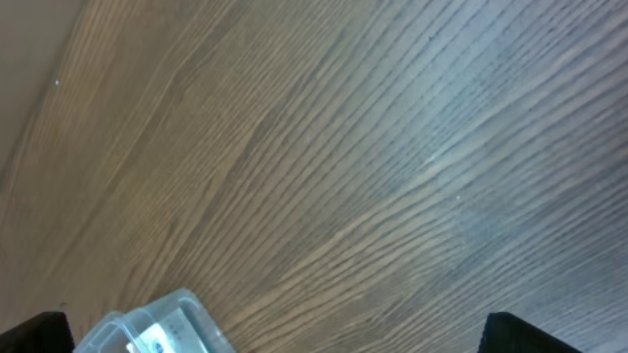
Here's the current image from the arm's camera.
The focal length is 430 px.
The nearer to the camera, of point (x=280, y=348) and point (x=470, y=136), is point (x=470, y=136).
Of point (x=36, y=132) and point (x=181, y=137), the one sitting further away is point (x=36, y=132).
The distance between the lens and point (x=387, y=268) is 363 mm.
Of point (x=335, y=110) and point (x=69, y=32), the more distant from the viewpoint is point (x=69, y=32).
